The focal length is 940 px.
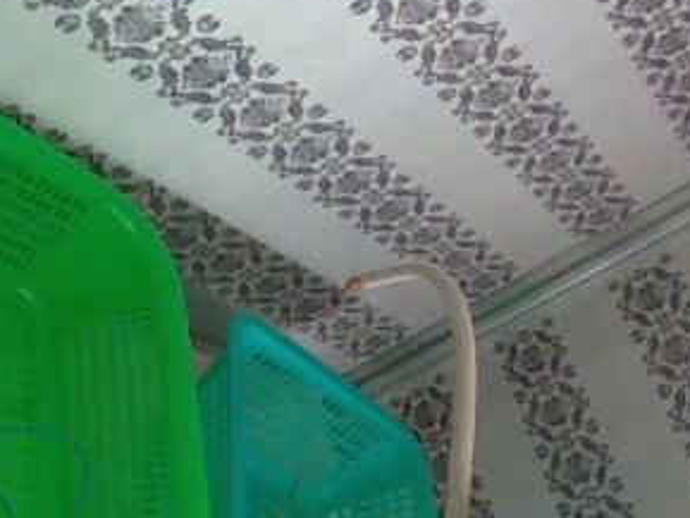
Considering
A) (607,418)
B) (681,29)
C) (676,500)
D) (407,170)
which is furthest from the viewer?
(607,418)

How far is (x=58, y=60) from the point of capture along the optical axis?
0.586 m

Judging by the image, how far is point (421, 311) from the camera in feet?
3.142

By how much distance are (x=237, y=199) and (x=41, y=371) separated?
192 mm

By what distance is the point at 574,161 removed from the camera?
0.805 meters

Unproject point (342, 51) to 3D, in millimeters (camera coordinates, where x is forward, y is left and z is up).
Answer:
(635, 1, 140)

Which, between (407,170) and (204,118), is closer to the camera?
(204,118)

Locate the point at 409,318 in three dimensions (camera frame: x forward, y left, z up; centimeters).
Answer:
(96.7, -6.8, -6.1)

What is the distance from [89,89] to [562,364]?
1.749 feet

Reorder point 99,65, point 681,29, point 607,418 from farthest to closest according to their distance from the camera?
point 607,418 → point 681,29 → point 99,65

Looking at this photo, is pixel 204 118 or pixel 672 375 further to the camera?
pixel 672 375

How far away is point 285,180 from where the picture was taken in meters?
0.736

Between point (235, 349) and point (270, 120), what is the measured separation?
6.45 inches

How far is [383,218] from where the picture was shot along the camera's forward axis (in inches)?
31.77

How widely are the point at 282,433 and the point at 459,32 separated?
1.173 ft

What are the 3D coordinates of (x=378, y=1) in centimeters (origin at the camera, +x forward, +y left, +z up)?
(60.6, -2.2, 16.7)

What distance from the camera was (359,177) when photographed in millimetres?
755

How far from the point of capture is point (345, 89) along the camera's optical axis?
66.5cm

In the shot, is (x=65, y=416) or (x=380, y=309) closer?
(x=65, y=416)

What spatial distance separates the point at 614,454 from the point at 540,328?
15.1 centimetres

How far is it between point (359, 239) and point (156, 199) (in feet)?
0.626

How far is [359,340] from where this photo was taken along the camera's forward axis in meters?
0.975

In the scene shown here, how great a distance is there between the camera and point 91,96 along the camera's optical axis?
617 millimetres
